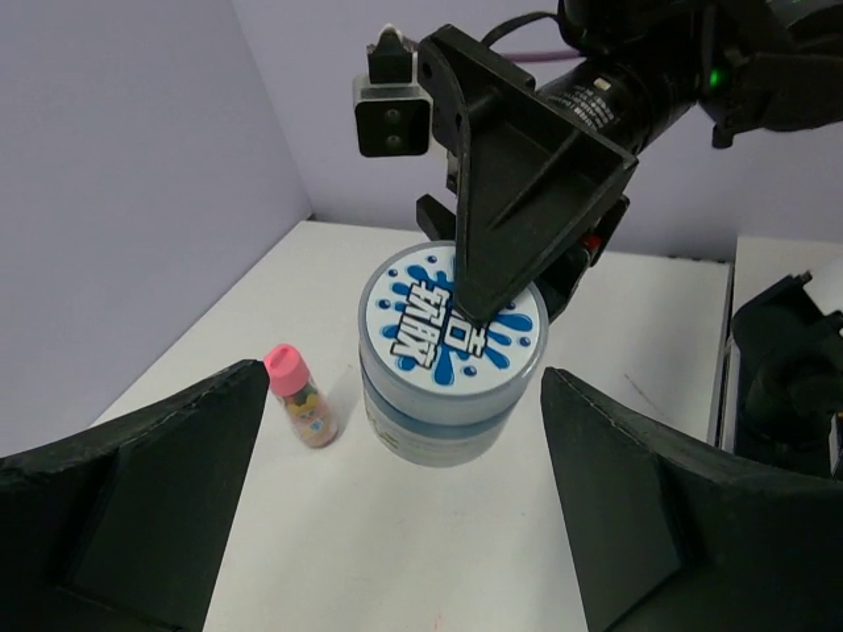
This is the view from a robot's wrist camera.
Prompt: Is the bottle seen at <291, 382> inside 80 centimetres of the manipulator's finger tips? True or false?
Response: True

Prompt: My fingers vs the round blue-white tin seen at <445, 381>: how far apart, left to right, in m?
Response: Right: 0.013 metres

